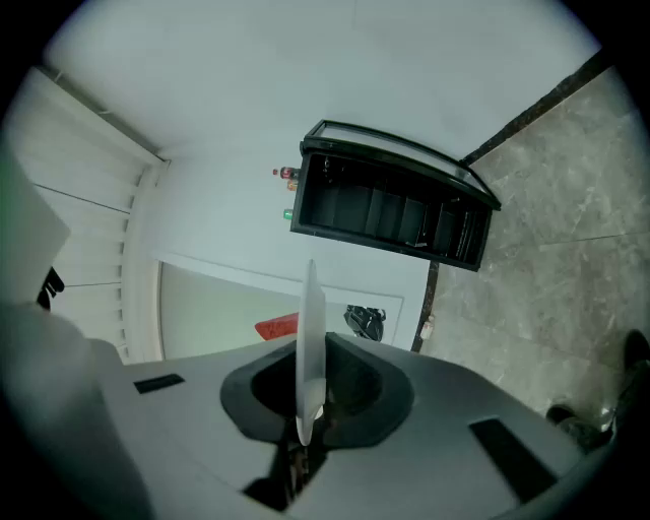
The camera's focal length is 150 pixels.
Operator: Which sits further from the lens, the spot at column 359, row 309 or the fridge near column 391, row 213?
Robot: Looks like the spot at column 359, row 309.
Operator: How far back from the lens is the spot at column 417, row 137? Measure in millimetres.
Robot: The camera is 704 millimetres from the spot at column 417, row 137.
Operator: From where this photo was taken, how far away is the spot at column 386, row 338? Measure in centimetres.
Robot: Somewhere near 104.1 centimetres.
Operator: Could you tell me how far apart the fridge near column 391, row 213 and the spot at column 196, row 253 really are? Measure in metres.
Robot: About 1.479 metres, straight-line.
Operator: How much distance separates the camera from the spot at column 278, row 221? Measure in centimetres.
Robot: Somewhere near 99.4 centimetres.
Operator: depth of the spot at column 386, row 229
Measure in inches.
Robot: About 36.6 inches from the camera.
